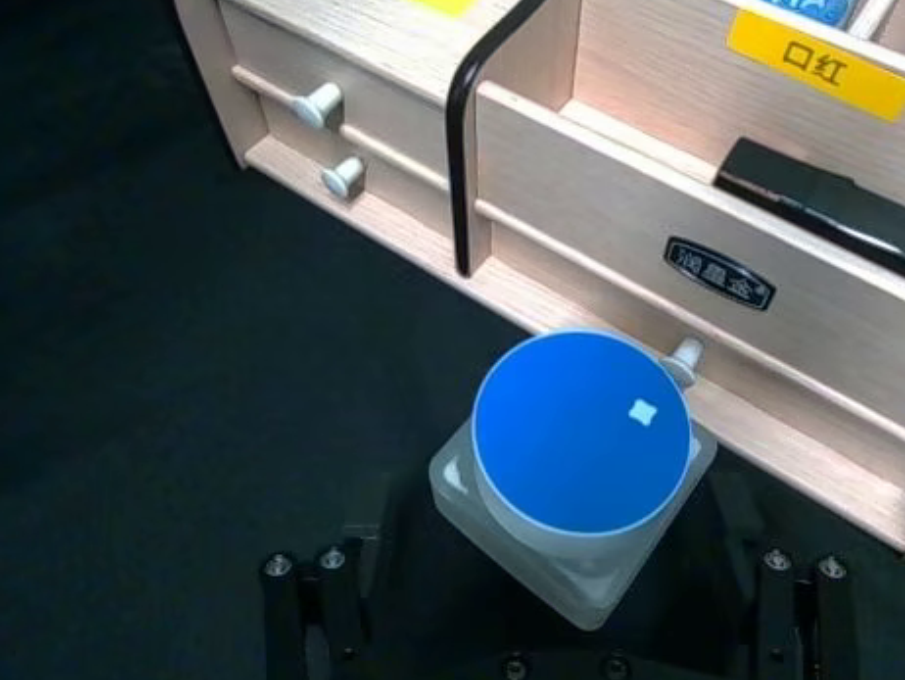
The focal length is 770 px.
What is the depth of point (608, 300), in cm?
24.9
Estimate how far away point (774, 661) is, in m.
0.12
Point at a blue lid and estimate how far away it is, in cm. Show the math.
Location: (580, 418)
Endpoints: (473, 433), (690, 433)
Size in pixels = 690 - 473 = 217 px
Physical size ~ 5.2 cm
Depth = focal length * physical size / size in pixels = 770 * 5.2 / 217 = 18.5 cm
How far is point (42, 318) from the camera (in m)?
0.27
